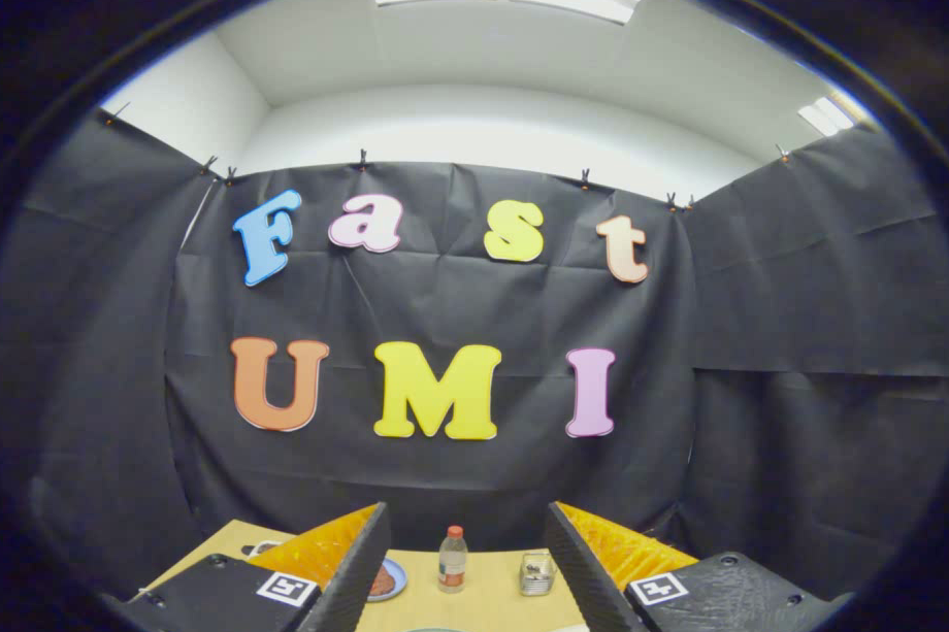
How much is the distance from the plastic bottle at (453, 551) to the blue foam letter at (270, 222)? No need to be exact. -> As the crow flies, the plastic bottle at (453, 551) to the blue foam letter at (270, 222) is 1250 millimeters.
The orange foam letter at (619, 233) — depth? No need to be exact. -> The distance between the lens and the orange foam letter at (619, 233) is 1011 millimeters.
